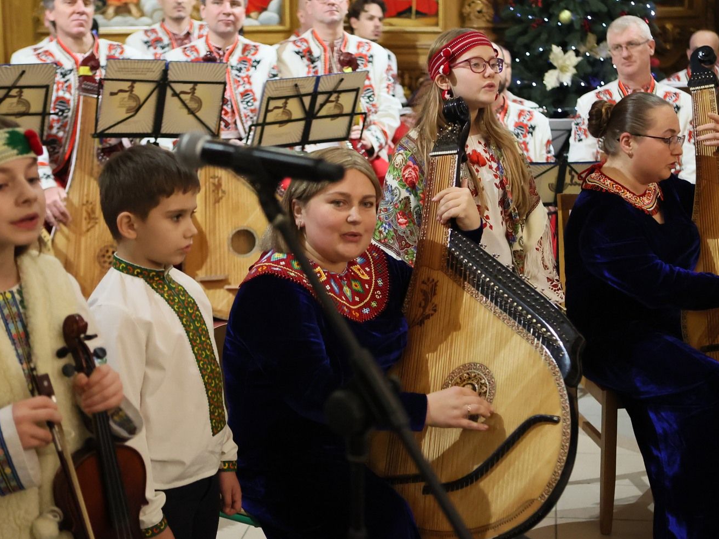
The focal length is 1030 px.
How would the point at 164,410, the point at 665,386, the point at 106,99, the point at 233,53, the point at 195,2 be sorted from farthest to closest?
1. the point at 195,2
2. the point at 233,53
3. the point at 106,99
4. the point at 665,386
5. the point at 164,410

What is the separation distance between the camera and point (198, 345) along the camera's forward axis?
7.96ft

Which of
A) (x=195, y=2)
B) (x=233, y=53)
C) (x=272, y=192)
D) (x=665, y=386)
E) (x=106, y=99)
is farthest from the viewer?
(x=195, y=2)

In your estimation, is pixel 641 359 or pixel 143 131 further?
pixel 143 131

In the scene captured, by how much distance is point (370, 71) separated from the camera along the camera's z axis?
287 inches

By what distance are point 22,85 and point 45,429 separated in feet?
9.90

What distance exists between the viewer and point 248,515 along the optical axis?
8.48ft

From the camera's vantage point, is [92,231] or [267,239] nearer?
[267,239]

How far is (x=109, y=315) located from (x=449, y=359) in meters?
0.78

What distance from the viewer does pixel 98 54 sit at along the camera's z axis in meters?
5.96

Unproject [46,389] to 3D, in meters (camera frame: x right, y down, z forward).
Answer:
(-0.58, 0.22, 1.95)

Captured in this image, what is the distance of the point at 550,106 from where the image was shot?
7.95 m

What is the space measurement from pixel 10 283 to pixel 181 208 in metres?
0.46

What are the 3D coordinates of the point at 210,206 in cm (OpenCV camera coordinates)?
(-70, -30, 488)

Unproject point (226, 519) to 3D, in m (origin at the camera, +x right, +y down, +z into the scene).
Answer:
(-0.50, 0.94, 3.93)

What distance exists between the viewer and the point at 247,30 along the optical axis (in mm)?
8986

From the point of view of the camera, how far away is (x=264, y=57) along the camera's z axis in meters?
6.63

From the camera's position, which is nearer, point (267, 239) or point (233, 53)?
point (267, 239)

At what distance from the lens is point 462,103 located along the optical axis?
258 centimetres

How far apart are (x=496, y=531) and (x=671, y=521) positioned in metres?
1.26

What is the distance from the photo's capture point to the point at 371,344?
242 centimetres

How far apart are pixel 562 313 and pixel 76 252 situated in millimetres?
2997

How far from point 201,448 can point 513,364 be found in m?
0.74
